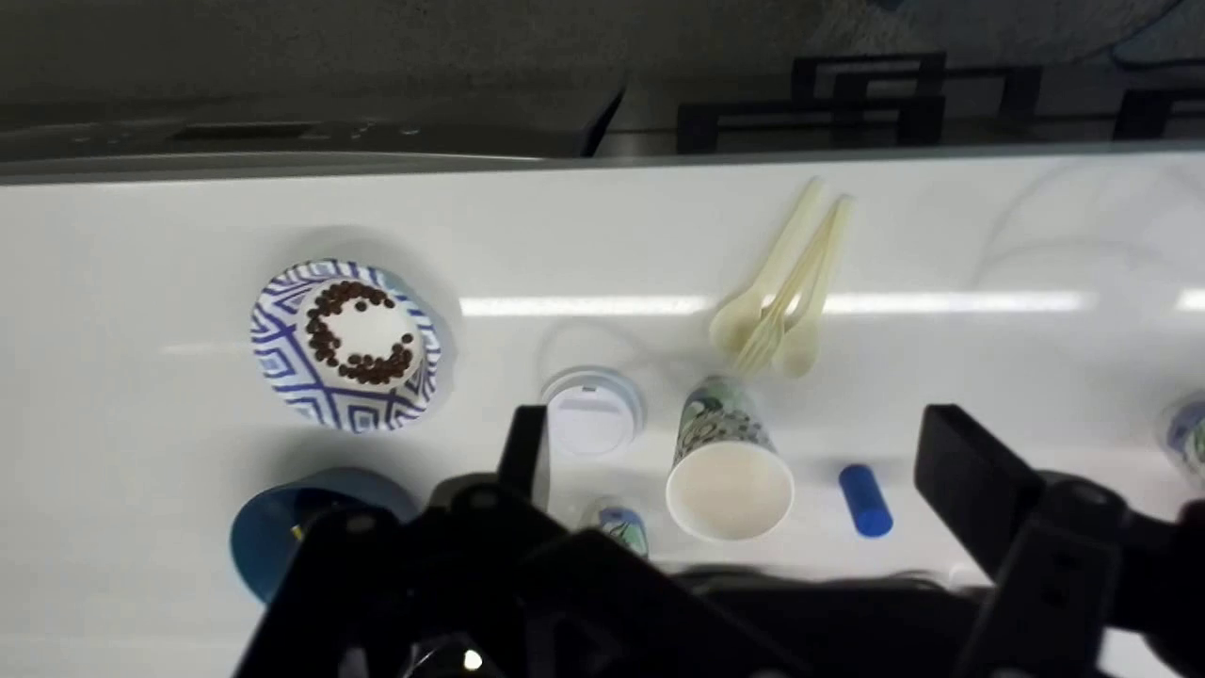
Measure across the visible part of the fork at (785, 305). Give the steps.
True span: about 12.6 cm
Opposite edges: (743, 375), (829, 236)
Apparent span = sqrt((829 - 743)^2 + (375 - 236)^2) = 163 px
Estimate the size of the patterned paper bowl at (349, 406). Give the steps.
True span: about 14.7 cm
Opposite edges: (250, 326), (437, 365)
Apparent span = sqrt((437 - 250)^2 + (365 - 326)^2) = 191 px
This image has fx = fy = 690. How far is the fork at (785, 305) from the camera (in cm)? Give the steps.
Depth = focal length * true span / apparent span = 690 * 12.6 / 163 = 53.3 cm
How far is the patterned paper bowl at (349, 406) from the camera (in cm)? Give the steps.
Depth = focal length * true span / apparent span = 690 * 14.7 / 191 = 53.1 cm
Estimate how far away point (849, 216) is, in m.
0.491
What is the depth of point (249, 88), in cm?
132.0
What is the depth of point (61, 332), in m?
0.592
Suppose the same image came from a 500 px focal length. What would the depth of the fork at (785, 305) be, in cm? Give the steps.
Depth = focal length * true span / apparent span = 500 * 12.6 / 163 = 38.7 cm
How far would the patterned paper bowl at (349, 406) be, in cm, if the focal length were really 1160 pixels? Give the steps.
Depth = focal length * true span / apparent span = 1160 * 14.7 / 191 = 89.3 cm
